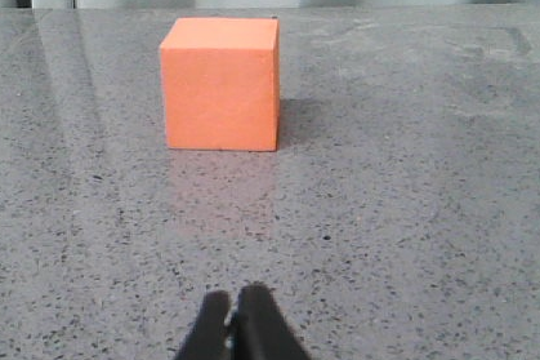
the orange cube z-depth (m)	0.33
width across the orange cube (m)	0.06
